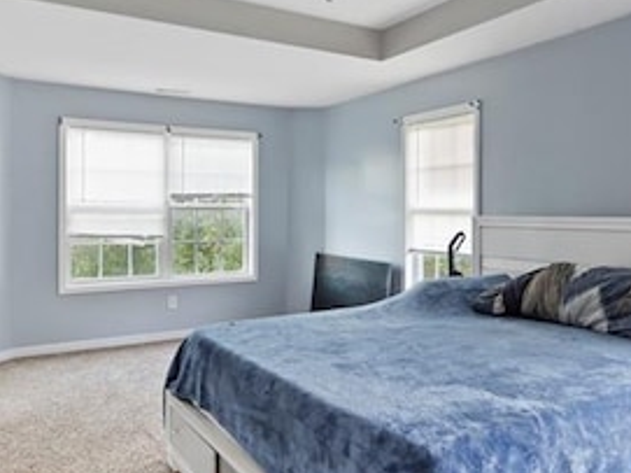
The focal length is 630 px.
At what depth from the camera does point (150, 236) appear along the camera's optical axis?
20.0 ft

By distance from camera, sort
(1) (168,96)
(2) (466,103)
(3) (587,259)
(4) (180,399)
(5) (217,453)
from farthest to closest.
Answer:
(1) (168,96) → (2) (466,103) → (3) (587,259) → (4) (180,399) → (5) (217,453)

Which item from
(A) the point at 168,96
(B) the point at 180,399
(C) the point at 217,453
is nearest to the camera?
(C) the point at 217,453

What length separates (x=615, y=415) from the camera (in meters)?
1.81

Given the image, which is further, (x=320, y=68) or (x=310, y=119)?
(x=310, y=119)

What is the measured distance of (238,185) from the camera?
650 cm

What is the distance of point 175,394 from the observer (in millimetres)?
2975

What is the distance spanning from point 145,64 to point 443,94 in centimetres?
226

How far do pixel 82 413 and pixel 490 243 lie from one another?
9.28 ft

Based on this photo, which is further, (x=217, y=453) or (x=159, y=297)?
(x=159, y=297)

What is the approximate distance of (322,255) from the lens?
242 inches

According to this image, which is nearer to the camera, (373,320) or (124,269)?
(373,320)

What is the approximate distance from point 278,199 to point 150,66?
88.9 inches

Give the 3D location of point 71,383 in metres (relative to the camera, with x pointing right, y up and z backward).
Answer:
(-1.74, -1.05, -4.75)

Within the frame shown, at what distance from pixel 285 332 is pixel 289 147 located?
4153mm

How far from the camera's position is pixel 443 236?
490 centimetres

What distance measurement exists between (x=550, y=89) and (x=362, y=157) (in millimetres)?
2218

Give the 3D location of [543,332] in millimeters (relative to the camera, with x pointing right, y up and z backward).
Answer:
(1075, -444, -2858)

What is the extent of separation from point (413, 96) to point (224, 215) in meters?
2.38

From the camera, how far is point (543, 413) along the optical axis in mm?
1730

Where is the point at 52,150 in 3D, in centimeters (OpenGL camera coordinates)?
(-225, 75, -564)

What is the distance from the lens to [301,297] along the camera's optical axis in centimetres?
673

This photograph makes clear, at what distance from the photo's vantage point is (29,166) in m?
5.57
